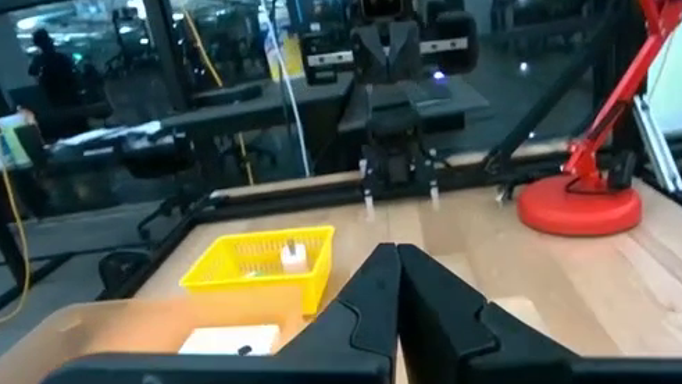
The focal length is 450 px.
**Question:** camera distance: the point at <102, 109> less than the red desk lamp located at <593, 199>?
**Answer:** no

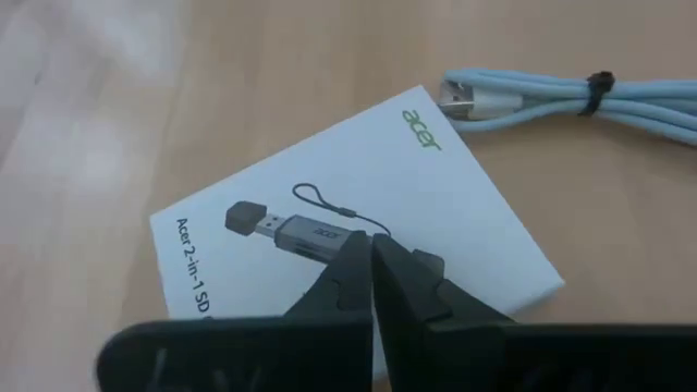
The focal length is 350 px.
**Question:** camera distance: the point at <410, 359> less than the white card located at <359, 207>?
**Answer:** yes

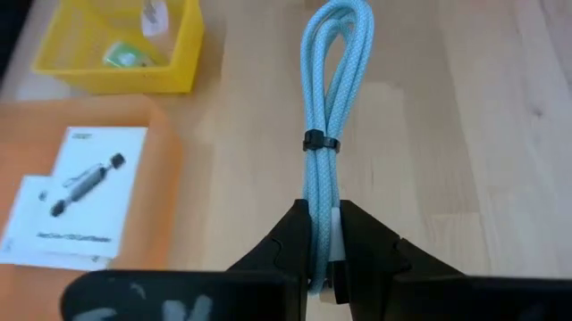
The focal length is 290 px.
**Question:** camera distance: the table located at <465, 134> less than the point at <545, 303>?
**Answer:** no

